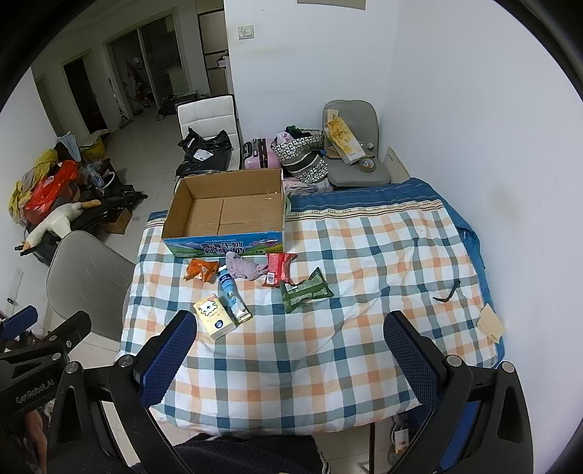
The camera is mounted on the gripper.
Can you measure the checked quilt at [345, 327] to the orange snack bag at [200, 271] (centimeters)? 39.7 centimeters
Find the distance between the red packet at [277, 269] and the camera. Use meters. 0.563 meters
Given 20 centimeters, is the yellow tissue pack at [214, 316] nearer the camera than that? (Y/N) N
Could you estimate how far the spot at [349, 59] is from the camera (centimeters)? 94.3 centimeters
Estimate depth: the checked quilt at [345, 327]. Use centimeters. 49.8 centimeters
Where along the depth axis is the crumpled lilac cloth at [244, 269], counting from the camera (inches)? 22.1 inches
